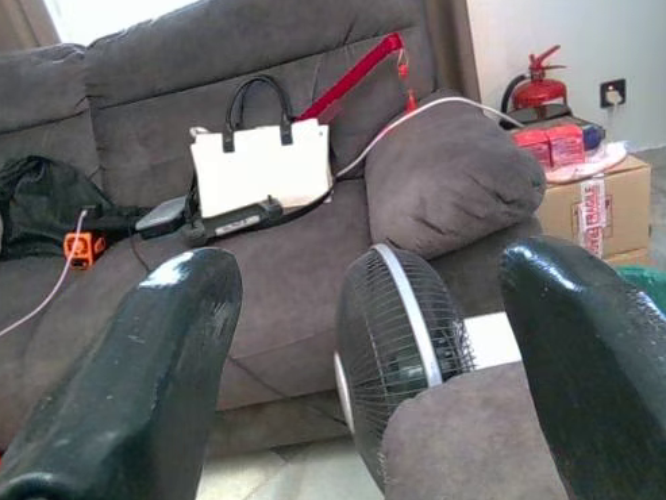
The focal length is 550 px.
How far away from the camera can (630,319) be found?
6.8cm

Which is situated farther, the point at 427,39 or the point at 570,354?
the point at 427,39

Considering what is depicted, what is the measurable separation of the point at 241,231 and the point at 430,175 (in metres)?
0.401

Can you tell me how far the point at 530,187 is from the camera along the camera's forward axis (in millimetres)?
790

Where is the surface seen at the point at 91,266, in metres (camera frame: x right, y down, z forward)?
(-0.526, 0.036, 1.185)

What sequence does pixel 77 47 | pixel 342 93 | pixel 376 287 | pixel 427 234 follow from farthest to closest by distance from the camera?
pixel 77 47 > pixel 342 93 > pixel 427 234 > pixel 376 287

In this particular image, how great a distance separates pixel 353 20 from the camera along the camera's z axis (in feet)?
4.064

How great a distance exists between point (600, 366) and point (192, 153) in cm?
129.7

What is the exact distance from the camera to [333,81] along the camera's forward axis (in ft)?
4.051

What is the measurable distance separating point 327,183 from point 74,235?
57.3cm

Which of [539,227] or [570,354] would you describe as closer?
[570,354]

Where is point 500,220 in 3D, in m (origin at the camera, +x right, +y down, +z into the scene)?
(0.246, -0.043, 0.795)

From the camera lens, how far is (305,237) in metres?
1.004

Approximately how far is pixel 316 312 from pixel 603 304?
2.694ft

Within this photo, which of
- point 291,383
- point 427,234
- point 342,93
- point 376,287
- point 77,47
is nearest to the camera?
point 376,287

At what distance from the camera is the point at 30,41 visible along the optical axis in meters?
1.544

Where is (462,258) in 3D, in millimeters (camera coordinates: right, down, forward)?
(199, 13, 838)

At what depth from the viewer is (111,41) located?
4.474 ft

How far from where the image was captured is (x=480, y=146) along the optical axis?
2.786ft

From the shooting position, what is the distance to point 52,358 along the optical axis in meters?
0.963

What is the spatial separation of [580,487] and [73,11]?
1.848 metres

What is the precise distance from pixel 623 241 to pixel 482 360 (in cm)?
58.9

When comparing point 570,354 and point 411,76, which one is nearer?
point 570,354
